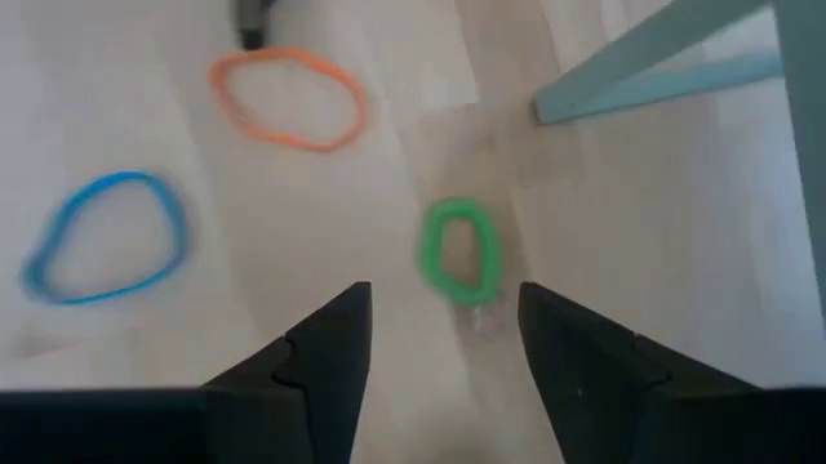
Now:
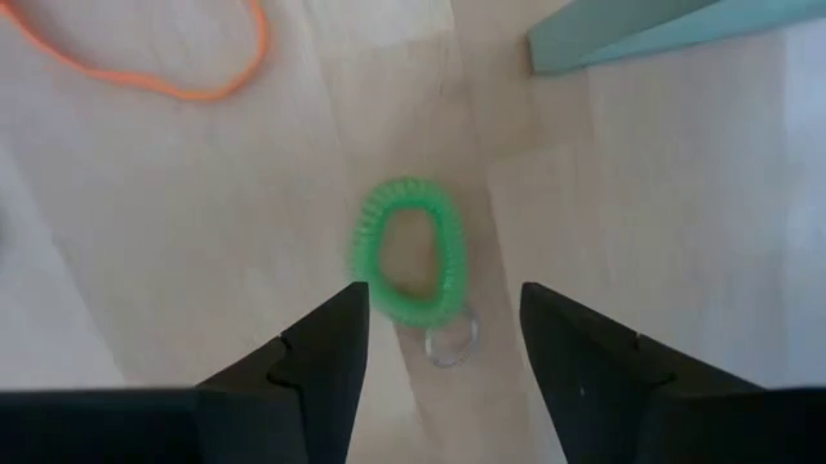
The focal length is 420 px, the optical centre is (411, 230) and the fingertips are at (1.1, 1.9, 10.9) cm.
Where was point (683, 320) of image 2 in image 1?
[671, 309]
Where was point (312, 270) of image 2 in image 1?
[390, 265]
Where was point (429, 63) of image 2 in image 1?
[465, 123]
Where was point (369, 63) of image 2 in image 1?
[426, 123]
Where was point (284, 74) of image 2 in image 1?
[373, 133]
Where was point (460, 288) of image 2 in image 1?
[495, 279]
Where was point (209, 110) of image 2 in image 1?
[325, 157]
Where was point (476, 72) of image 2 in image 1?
[498, 127]
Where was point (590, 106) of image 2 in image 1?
[582, 146]
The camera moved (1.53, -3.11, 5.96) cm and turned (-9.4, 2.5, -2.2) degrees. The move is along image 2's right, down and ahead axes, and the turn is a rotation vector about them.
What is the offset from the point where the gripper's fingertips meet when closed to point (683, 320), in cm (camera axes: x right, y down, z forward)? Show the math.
In image 1: (671, 309)
Lens distortion: small
Without the rotation = (671, 309) rotated by (9.4, -2.5, 2.2) degrees = (640, 247)
Disparity in y = 247 - 320 = -73 px
Pixels from centre = 247 - 230 = 17 px
Depth = (focal length * move down - pixels from centre * move ahead) / disparity = (420 * (-3.11) - 17 * 5.96) / (-73) = (-1306.2 - 101.32) / (-73) = -1407.52 / (-73) = 19.3 cm
Right of the camera = (x - centre x) * depth / focal length = (683 - 411) * 19.3 / 420 = 12.5 cm
Down from the camera = (y - centre y) * depth / focal length = (320 - 230) * 19.3 / 420 = 4.1 cm
From the fingertips = (right, down, depth) - fingertips = (12.5, 4.1, 19.3) - (1.1, 1.9, 10.9) = (11.4, 2.2, 8.4) cm
If I closed now, would that point be between the fingertips? no
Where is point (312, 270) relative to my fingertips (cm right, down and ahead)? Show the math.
In image 1: (390, 265)
Lens distortion: small
Without the rotation = (390, 265) rotated by (9.4, -2.5, 2.2) degrees = (372, 195)
Disparity in y = 195 - 270 = -75 px
Pixels from centre = 195 - 230 = -35 px
Depth = (focal length * move down - pixels from centre * move ahead) / disparity = (420 * (-3.11) - (-35) * 5.96) / (-75) = (-1306.2 - (-208.6)) / (-75) = -1097.6 / (-75) = 14.6 cm
Right of the camera = (x - centre x) * depth / focal length = (312 - 411) * 14.6 / 420 = -3.4 cm
Down from the camera = (y - centre y) * depth / focal length = (270 - 230) * 14.6 / 420 = 1.4 cm
From the fingertips = (right, down, depth) - fingertips = (-3.4, 1.4, 14.6) - (1.1, 1.9, 10.9) = (-4.5, -0.5, 3.7) cm
If I closed now, would that point be between the fingertips? no
